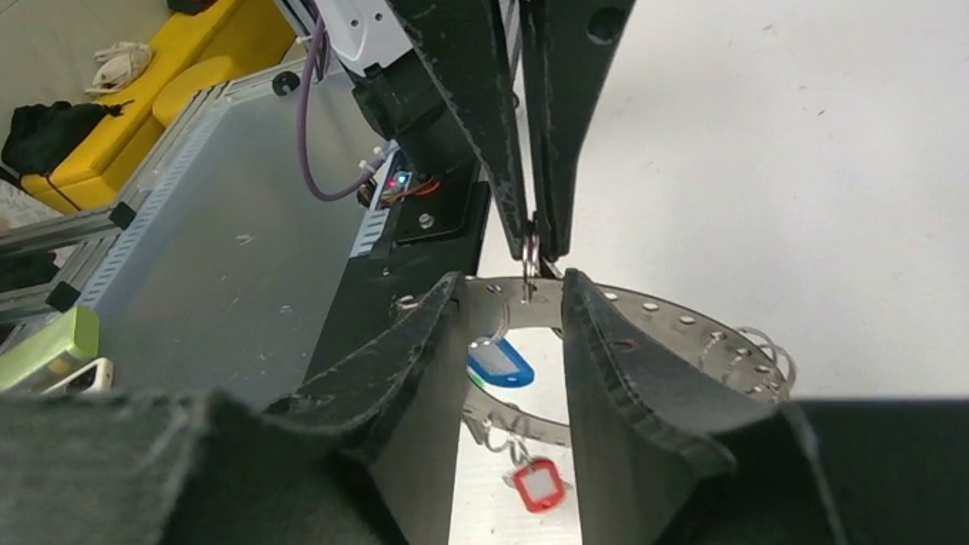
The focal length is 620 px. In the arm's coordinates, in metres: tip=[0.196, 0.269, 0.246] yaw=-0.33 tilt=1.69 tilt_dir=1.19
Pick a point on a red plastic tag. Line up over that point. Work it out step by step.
Red plastic tag: at (538, 487)
Going straight down, the gripper lands: below the picture
Gap right in the picture ≈ -0.073 m
Gap up in the picture ≈ 0.048 m
Picture right, in the arm's axes = (cos(yaw), sin(yaw)) = (cos(-0.33), sin(-0.33)) = (0.946, -0.324)
Picture up, in the arm's axes = (-sin(yaw), cos(yaw)) = (0.324, 0.946)
Move = gap right · picture right + gap up · picture up = -0.073 · (0.946, -0.324) + 0.048 · (0.324, 0.946) = (-0.054, 0.069) m
Goal = tip + move = (0.196, 0.269) + (-0.054, 0.069) = (0.142, 0.338) m
Distance to move = √((-0.054)² + 0.069²) = 0.088 m
Lined up to begin with (within 0.02 m)? 0.088 ≥ 0.02, so no
